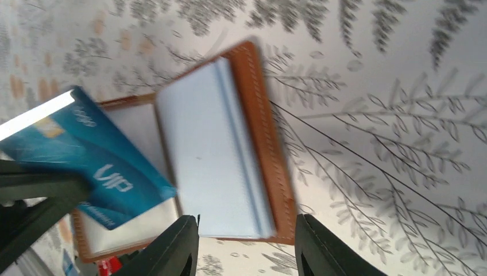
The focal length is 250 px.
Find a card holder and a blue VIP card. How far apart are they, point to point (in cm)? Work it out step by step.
Card holder: pixel (242, 54), depth: about 12.7 cm
Blue VIP card: pixel (72, 140), depth: about 12.7 cm
Difference across the image: about 9.9 cm
Depth difference = 12.7 - 12.7 = 0.0 cm
Distance = sqrt(difference across the image^2 + depth difference^2) = sqrt(9.9^2 + 0.0^2) = 9.9 cm
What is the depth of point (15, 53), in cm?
37.2
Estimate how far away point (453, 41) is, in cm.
7.9
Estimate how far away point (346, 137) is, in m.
0.104
